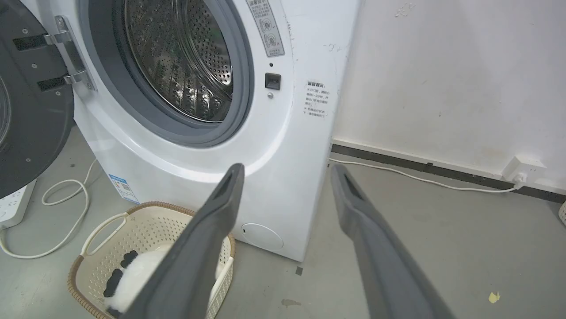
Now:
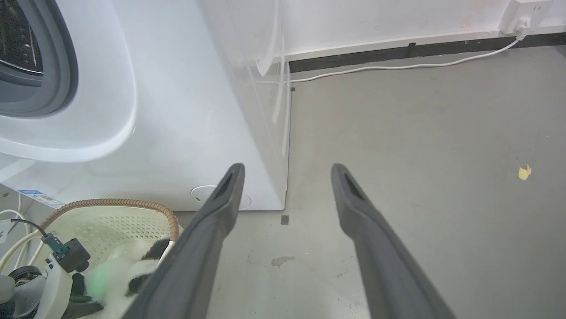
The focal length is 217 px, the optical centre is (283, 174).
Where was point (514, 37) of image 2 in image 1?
[512, 184]
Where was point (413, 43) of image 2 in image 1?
[430, 163]
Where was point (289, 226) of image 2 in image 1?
[301, 277]
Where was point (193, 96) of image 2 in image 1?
[290, 177]
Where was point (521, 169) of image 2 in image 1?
[492, 294]
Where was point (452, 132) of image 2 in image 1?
[446, 244]
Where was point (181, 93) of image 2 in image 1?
[284, 173]
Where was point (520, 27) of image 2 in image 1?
[517, 179]
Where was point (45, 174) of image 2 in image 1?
[144, 175]
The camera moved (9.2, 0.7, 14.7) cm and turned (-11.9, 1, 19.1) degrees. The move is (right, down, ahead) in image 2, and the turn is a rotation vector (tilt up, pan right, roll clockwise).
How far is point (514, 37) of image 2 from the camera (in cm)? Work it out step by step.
Same point in image 1: (512, 184)
Lens distortion: too large to triangulate
Depth ≈ 61.9 cm
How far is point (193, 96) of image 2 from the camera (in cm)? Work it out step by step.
Same point in image 1: (290, 177)
Lens distortion: small
Corrected for the turn = (290, 177) rotated by (11.9, -1, -19.1) degrees = (279, 130)
Shift in x = 279 − 193 = 86 px
Pixels from centre = 279 − 283 = -4 px
Depth = (focal length × move right − pixels from centre × move ahead) / shift = (217 × 9.2 − (-4) × 14.7) / 86 = (1996.4 − (-58.8)) / 86 = 2055.2 / 86 = 23.9 cm
